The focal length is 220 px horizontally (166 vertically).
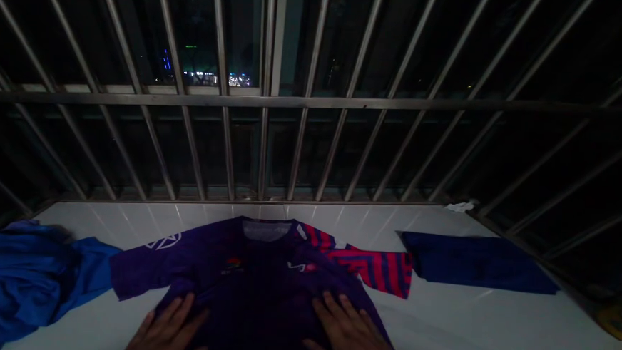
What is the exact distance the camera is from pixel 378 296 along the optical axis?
489 mm

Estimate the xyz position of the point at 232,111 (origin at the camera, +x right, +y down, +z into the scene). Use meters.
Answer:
(-0.203, -0.219, 0.556)

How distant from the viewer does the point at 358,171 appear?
75.3 cm

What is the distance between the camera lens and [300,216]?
0.843m

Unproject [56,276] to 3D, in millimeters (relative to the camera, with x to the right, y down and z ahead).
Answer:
(-502, 270, 325)

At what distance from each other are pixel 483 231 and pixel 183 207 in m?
1.006

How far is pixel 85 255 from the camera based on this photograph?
1.358 ft

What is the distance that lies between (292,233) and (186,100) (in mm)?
538

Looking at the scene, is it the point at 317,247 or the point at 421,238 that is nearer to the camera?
the point at 317,247

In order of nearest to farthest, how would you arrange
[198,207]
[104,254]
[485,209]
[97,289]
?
[97,289] → [104,254] → [198,207] → [485,209]

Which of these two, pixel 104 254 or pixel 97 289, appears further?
pixel 104 254

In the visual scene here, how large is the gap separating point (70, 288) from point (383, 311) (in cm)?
64.1

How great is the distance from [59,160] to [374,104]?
3.077 ft

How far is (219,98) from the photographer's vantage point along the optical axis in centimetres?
50.6

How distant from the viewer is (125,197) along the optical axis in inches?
25.67

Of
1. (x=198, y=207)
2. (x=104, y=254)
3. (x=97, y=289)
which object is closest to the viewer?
(x=97, y=289)

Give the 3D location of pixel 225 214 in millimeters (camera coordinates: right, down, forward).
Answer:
(-324, 202, 789)

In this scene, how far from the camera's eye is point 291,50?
0.543 meters

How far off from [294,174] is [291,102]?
0.280m

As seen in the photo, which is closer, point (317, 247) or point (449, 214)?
point (317, 247)

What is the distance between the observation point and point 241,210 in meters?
0.789

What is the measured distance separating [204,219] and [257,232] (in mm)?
302

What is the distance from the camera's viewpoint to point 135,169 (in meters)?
0.600
